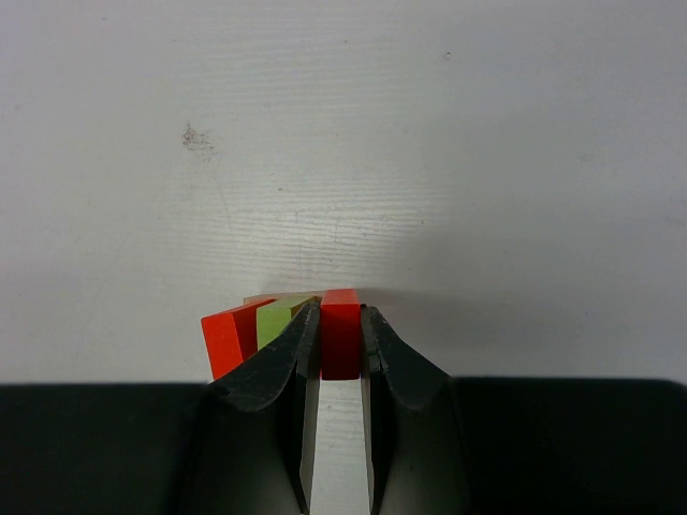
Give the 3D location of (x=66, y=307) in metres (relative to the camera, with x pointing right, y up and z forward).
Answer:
(-0.158, -0.030, 0.242)

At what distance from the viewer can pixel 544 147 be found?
20.7 cm

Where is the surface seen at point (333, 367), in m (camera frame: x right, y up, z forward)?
(-0.002, -0.035, 0.131)

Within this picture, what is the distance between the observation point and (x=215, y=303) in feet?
0.75

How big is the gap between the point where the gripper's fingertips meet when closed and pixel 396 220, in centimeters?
8.3

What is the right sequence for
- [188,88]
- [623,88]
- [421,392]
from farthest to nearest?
[188,88]
[623,88]
[421,392]

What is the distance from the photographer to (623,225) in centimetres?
20.2

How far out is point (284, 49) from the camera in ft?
0.73

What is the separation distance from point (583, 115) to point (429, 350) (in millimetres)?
138

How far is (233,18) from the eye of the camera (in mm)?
228

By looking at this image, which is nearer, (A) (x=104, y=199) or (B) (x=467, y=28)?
(B) (x=467, y=28)

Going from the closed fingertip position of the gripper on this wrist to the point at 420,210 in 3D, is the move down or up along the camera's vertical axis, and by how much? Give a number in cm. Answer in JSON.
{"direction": "up", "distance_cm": 4.4}

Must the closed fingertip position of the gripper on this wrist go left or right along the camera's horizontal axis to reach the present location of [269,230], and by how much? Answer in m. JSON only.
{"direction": "left", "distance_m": 0.037}

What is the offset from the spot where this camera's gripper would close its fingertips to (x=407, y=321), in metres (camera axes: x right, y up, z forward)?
(0.034, -0.013, 0.067)

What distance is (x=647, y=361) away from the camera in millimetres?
201

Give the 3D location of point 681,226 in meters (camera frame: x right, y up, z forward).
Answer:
(0.163, 0.014, 0.199)

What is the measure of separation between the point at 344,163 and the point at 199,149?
8.1 centimetres

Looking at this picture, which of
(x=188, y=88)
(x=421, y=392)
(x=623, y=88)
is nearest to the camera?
(x=421, y=392)

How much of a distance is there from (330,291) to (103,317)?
0.14 meters

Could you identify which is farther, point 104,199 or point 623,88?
point 104,199

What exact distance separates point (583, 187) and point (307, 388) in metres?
0.18

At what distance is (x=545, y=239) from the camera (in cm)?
20.7

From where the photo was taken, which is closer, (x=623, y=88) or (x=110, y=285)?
(x=623, y=88)

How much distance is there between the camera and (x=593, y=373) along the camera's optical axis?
204mm

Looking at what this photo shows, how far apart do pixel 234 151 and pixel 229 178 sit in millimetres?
15

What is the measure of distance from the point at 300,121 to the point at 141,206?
101 millimetres

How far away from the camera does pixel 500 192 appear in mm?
210
